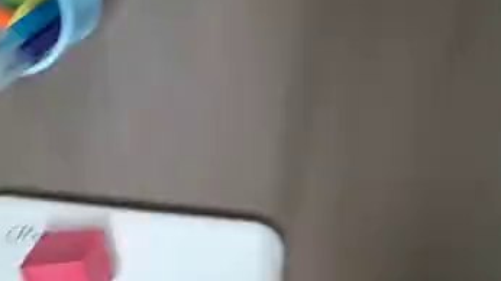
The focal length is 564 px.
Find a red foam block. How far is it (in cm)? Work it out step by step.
Pixel: (66, 273)
Edge pixels: (20, 272), (113, 272)
Size in the image = 113 - 20 = 93 px
True size ~ 9.0 cm
Distance = focal length * true size / size in the image = 564 * 9.0 / 93 = 54.6 cm
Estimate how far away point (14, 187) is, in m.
0.545
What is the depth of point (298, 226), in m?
0.552
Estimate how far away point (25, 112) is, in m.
0.518
